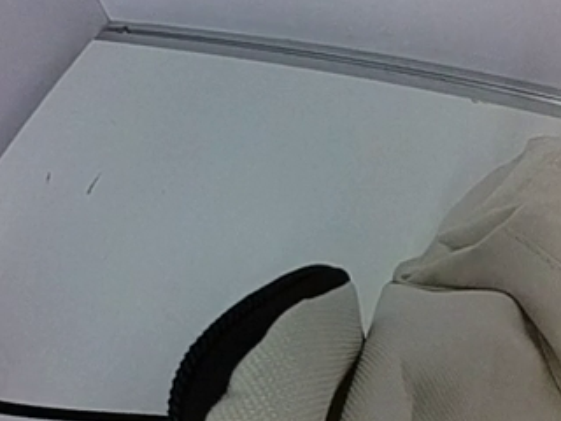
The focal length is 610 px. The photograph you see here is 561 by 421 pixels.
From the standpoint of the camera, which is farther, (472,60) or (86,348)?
(472,60)

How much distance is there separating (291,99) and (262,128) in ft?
0.142

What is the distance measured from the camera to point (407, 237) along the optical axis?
18.06 inches

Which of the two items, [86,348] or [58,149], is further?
[58,149]

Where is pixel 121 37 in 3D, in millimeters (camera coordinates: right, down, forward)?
(-200, -215, 719)

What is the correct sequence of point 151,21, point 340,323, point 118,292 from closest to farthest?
point 340,323 → point 118,292 → point 151,21

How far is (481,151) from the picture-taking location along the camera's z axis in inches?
19.09

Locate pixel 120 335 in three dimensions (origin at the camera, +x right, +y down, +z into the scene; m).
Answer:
(-0.131, 0.101, 0.472)

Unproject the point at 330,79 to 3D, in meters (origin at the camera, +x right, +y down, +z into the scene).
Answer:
(0.048, -0.127, 0.575)

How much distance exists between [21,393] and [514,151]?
0.462 metres

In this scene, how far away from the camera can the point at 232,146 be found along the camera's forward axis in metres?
0.555

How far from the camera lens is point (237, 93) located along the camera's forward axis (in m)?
0.596

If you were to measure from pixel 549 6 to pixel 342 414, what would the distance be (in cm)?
46.1

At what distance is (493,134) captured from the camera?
1.612 ft

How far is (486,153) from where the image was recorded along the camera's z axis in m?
0.482

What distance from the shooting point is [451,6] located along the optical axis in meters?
0.504

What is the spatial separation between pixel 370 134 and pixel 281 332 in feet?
1.442

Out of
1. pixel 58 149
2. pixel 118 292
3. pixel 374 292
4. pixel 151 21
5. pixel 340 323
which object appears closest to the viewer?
pixel 340 323

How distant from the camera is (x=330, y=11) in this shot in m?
0.581

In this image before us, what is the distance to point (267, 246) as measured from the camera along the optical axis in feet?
1.591

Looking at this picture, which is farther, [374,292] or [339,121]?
[339,121]

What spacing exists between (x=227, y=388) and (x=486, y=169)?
0.425m

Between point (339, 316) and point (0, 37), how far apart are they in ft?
2.133
